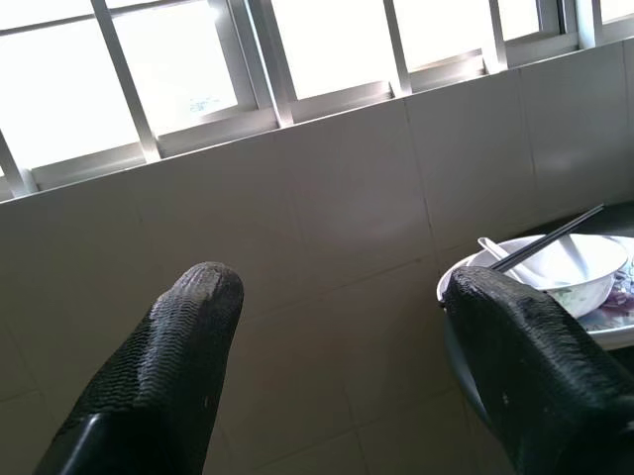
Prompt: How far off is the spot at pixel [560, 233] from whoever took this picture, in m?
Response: Depth: 0.440 metres.

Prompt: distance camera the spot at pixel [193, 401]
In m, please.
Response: Somewhere near 0.066 metres.

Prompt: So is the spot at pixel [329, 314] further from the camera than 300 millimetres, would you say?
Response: Yes.

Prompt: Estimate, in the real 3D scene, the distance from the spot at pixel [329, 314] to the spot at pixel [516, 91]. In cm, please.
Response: ~45.1 centimetres

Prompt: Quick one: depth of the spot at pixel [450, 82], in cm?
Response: It's about 67.6 centimetres away.

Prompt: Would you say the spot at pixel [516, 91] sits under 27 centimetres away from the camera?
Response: No.

